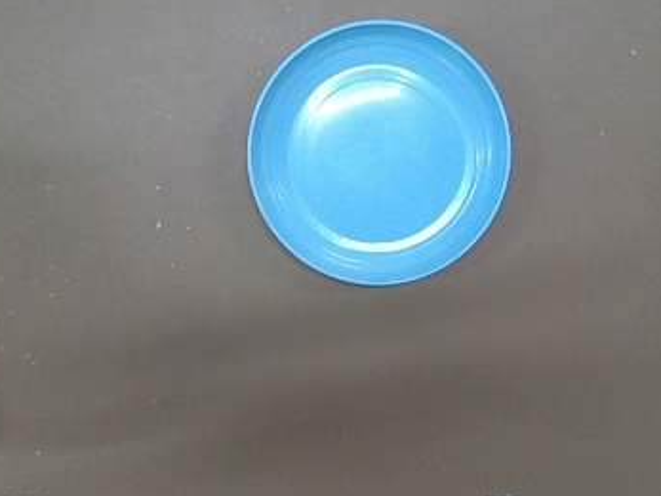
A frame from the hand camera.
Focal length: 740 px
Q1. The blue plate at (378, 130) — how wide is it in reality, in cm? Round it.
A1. 20 cm

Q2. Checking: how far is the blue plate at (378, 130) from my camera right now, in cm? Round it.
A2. 57 cm

